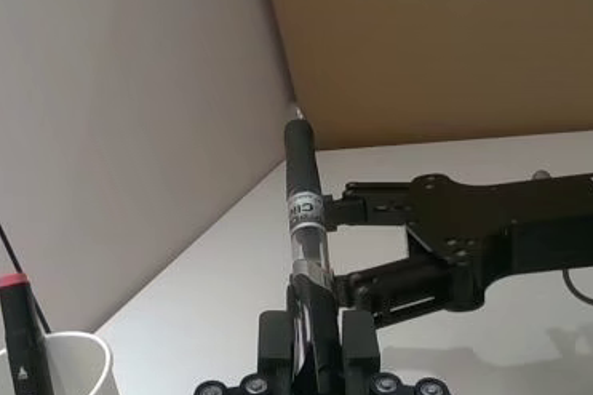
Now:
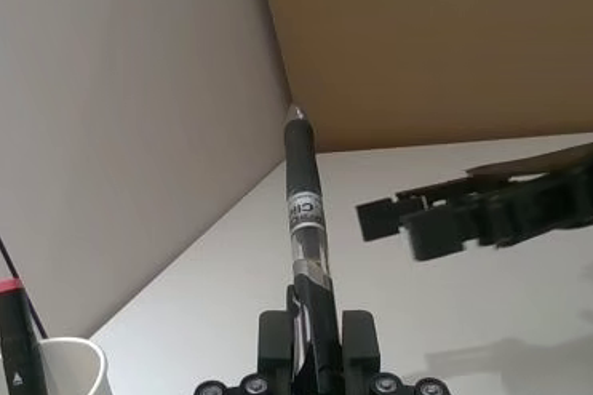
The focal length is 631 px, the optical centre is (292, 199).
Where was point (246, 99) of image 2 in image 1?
[250, 97]
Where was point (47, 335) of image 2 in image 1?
[51, 329]
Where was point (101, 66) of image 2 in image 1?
[105, 62]
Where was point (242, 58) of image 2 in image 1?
[245, 55]
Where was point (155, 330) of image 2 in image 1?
[159, 326]
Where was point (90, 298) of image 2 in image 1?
[94, 294]
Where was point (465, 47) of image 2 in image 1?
[469, 44]
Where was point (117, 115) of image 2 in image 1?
[121, 112]
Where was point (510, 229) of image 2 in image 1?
moved
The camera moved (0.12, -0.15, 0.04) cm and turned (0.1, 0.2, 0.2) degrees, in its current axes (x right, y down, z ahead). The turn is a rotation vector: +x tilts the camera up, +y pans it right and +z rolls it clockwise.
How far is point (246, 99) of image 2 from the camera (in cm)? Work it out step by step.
Same point in image 1: (250, 97)
Lens distortion: small
Corrected for the turn = (250, 97) rotated by (-0.1, -0.2, -0.2) degrees = (247, 98)
Parallax in x = 247 − 246 = 1 px, too small to triangulate
Depth by eye ≈ 77.7 cm
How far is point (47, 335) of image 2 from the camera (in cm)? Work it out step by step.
Same point in image 1: (51, 329)
Lens distortion: small
Corrected for the turn = (51, 329) rotated by (-0.1, -0.2, -0.2) degrees = (49, 331)
Parallax in y = 331 − 335 = -4 px, too small to triangulate
Depth by eye ≈ 50.6 cm
